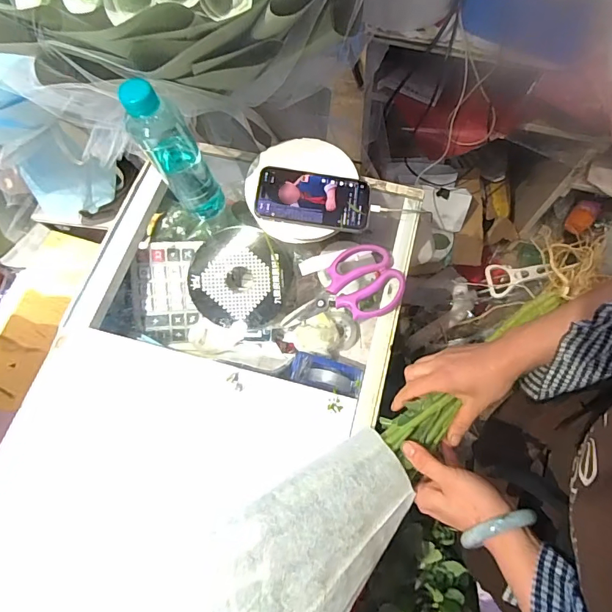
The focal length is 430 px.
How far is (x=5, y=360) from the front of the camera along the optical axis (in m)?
1.157

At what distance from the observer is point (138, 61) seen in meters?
0.392

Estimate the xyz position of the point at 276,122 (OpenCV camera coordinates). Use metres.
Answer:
(-0.044, -0.298, 0.657)

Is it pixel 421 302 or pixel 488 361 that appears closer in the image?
pixel 488 361

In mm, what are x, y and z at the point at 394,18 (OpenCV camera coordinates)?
(160, -518, 693)

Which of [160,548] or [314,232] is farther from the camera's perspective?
[314,232]

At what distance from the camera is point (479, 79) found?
71.4 cm

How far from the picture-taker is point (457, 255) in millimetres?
1084

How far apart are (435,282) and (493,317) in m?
0.187

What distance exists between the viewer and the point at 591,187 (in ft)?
3.144

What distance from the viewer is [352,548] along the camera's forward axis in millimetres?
403

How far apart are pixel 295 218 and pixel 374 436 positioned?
273 mm

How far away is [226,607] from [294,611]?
5.7 centimetres

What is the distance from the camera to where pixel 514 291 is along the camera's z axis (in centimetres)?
109.5

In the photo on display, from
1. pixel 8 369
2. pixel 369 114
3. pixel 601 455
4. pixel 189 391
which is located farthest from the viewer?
pixel 8 369

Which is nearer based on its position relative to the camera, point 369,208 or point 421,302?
point 369,208

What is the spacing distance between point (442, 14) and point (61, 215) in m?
1.044

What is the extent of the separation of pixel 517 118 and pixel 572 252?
1.184 feet

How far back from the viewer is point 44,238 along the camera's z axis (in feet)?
4.153

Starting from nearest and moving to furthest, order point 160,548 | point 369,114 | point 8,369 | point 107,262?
point 160,548, point 107,262, point 369,114, point 8,369

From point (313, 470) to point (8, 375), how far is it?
102.9 cm

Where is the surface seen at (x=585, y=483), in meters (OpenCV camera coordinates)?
(0.193, 0.119, 0.291)

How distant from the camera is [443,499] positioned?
0.409 metres
